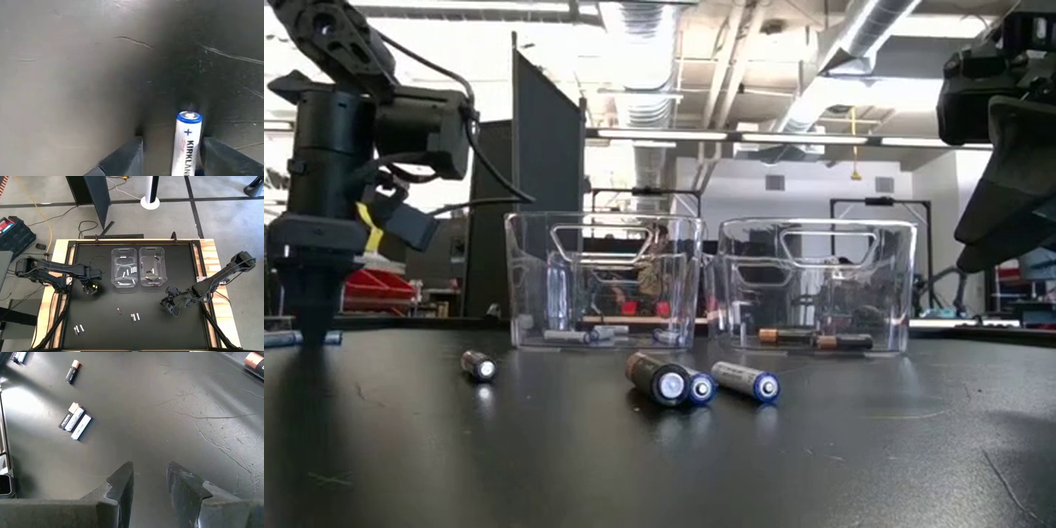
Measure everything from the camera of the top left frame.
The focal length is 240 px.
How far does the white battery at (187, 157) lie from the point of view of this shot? 10.3cm
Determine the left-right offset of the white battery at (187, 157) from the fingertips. right 0.6cm
